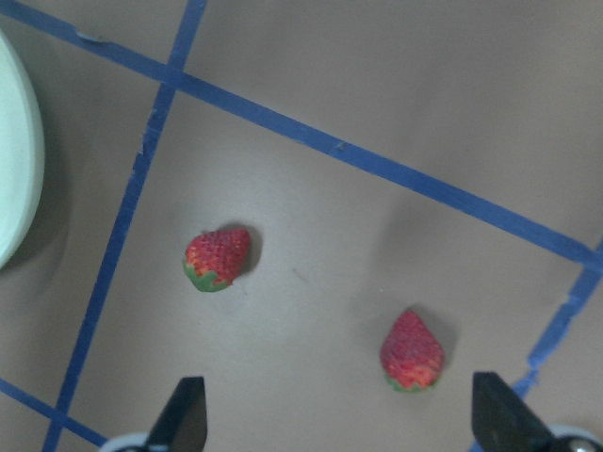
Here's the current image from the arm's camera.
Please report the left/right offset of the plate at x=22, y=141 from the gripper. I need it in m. Left: 0.171m
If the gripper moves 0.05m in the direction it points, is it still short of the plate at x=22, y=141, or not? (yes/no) Yes
